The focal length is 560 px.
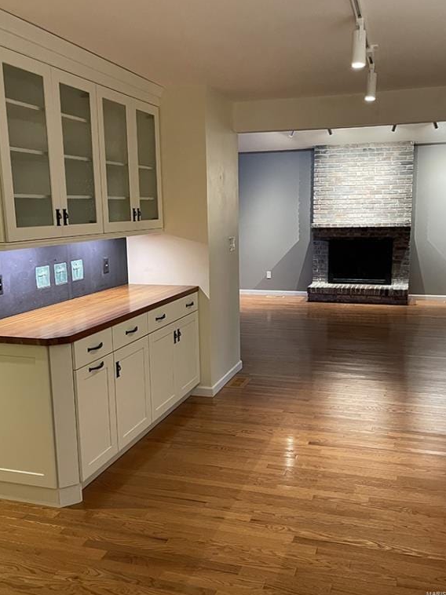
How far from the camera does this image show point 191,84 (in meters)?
4.15

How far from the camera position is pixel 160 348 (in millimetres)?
3824

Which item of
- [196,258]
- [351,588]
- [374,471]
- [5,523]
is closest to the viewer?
[351,588]

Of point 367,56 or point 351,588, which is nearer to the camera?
point 351,588

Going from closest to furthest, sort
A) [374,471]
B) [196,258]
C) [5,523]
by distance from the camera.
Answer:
[5,523] < [374,471] < [196,258]

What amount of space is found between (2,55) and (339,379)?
368 centimetres

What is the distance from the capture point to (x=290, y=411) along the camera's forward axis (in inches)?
167

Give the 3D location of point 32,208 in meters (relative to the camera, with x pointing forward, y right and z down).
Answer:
(2.95, -1.01, -0.47)

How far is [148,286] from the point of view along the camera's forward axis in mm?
4509

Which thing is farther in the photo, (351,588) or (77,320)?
(77,320)

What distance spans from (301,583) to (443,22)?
2728 mm

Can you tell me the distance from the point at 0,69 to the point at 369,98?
1970 mm

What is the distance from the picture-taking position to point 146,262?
4.54 m

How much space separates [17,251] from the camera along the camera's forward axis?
3.28m

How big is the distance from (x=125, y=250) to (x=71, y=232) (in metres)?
1.36

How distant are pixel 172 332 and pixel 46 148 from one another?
158 cm

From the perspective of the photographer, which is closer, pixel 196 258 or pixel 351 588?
pixel 351 588

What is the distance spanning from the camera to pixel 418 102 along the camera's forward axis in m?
4.37

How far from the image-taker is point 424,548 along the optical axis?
2.50m

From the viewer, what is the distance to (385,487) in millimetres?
3064

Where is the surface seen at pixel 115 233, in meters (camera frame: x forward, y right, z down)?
(3.73, -0.72, -0.43)

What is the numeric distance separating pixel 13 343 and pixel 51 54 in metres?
1.55

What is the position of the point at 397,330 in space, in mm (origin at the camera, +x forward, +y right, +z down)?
(6883, 2162, 413)
